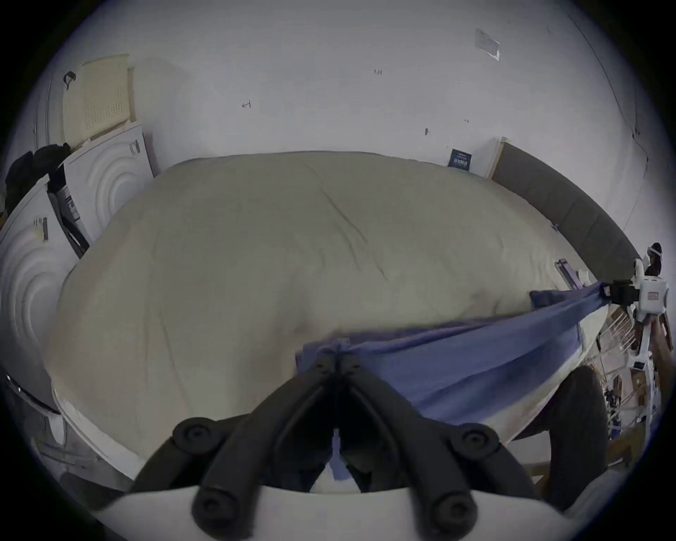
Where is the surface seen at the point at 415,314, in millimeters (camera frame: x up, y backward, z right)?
(-62, -270, 110)

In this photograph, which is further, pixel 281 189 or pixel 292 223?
pixel 281 189

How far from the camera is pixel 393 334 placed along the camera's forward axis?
0.247 m

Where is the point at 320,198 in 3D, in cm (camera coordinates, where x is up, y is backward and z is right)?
(18.0, -47.0, -4.5)

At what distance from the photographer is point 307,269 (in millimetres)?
306

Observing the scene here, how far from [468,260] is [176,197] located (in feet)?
2.678

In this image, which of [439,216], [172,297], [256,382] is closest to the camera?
[256,382]

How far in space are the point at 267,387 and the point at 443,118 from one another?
1383mm

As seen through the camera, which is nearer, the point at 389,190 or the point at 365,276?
the point at 365,276

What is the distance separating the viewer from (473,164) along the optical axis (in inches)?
41.01

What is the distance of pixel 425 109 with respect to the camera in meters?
0.794

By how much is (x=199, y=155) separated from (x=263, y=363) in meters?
1.180

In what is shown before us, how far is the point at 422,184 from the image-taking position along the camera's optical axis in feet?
2.124

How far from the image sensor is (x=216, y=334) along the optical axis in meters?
0.220

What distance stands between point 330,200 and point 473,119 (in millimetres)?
1206

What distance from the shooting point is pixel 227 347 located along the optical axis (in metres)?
0.212

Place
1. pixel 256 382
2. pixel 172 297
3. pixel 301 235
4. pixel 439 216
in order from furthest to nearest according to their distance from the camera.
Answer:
pixel 439 216
pixel 301 235
pixel 172 297
pixel 256 382

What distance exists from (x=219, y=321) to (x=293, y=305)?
0.105 meters

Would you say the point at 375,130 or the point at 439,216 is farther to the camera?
the point at 375,130

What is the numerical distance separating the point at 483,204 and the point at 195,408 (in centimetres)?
96.4

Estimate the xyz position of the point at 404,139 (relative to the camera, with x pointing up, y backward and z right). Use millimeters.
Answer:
(742, -925, 369)

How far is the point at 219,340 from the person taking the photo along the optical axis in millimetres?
216

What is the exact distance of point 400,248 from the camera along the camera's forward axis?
0.365m
